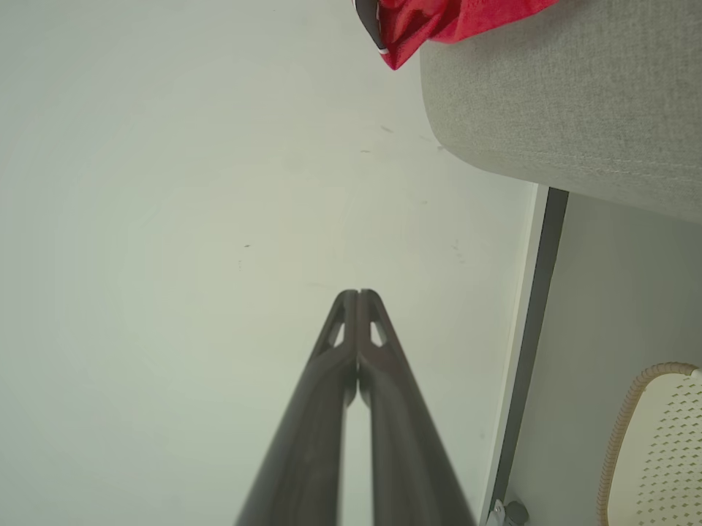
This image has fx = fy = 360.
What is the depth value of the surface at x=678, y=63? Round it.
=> Approximately 12 cm.
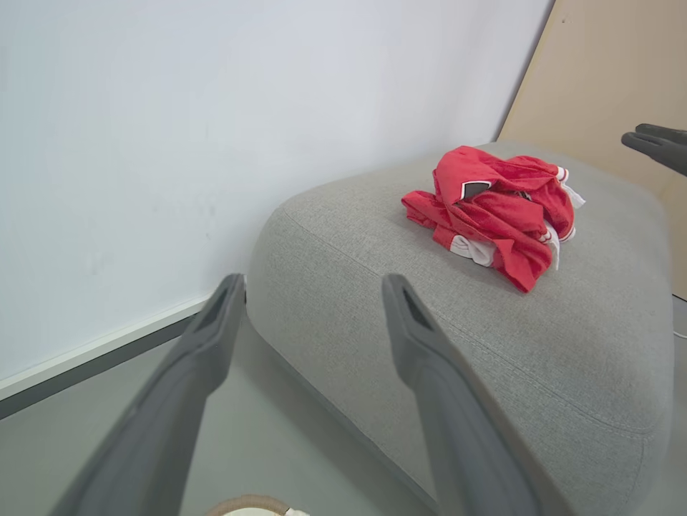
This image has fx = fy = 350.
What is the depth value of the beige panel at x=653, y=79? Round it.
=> Approximately 113 cm.
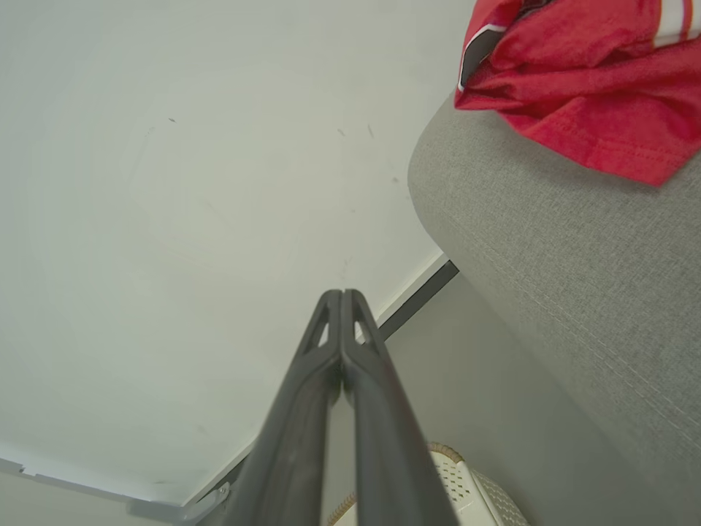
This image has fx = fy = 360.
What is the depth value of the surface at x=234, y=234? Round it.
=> Approximately 64 cm.
